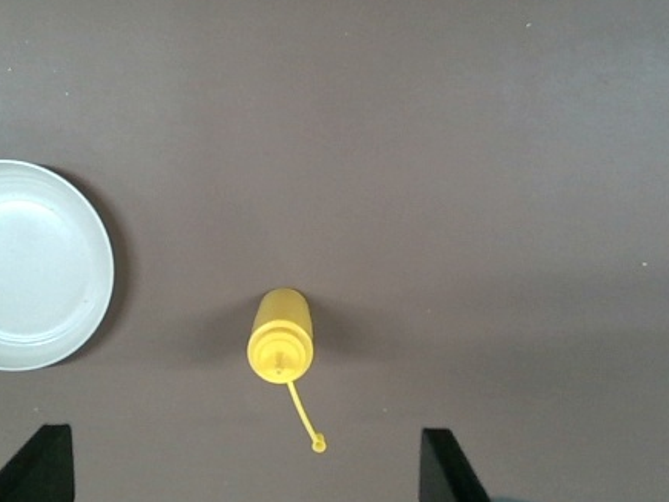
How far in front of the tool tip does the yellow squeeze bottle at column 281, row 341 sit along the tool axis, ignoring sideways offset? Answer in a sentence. The fingertips would draw even with the yellow squeeze bottle at column 281, row 341 after a forward move of 0.259 m.
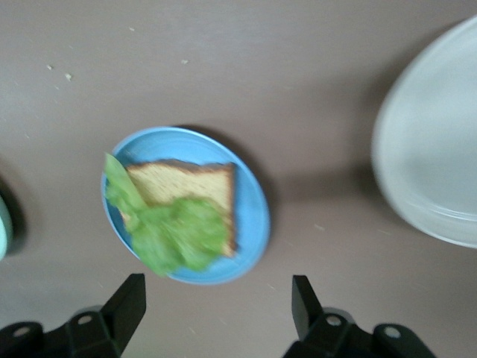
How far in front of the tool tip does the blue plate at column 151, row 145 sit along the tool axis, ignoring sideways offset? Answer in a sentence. The fingertips would draw even with the blue plate at column 151, row 145 after a forward move of 0.135 m.
